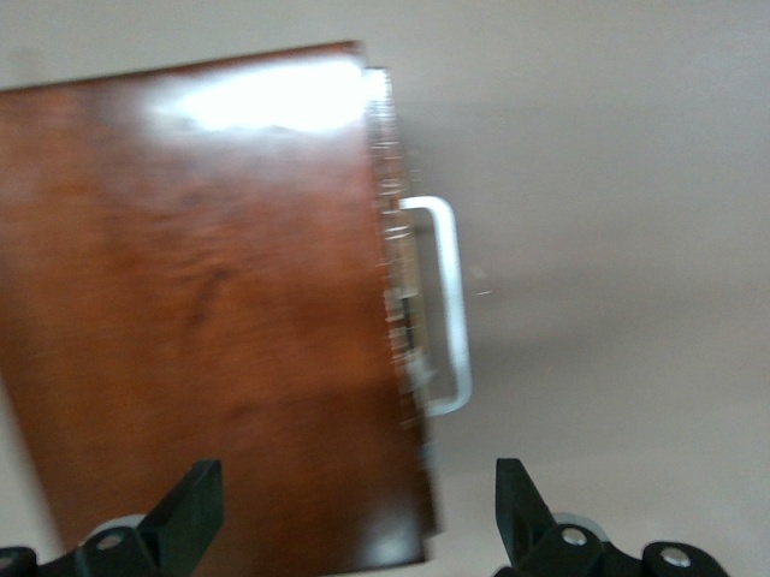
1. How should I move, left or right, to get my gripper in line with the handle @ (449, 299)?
right
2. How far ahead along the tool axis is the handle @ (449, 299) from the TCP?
34.2 cm
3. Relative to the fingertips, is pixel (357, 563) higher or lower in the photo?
lower
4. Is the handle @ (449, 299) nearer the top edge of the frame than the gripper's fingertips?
yes
